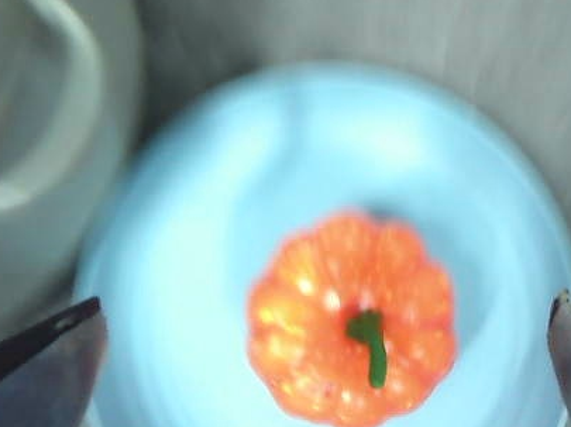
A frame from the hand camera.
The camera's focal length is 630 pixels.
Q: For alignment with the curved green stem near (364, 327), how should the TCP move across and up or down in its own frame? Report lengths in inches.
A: The in-plane displacement from the gripper axis to the curved green stem near (364, 327) amounts to 0.5 inches to the right and 1.9 inches down.
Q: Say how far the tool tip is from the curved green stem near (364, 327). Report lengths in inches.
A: About 3.3 inches from the curved green stem near (364, 327).
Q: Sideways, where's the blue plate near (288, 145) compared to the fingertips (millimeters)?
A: From here, 19 millimeters to the left.
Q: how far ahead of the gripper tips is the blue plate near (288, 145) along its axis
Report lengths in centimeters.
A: It's 16.4 centimeters.
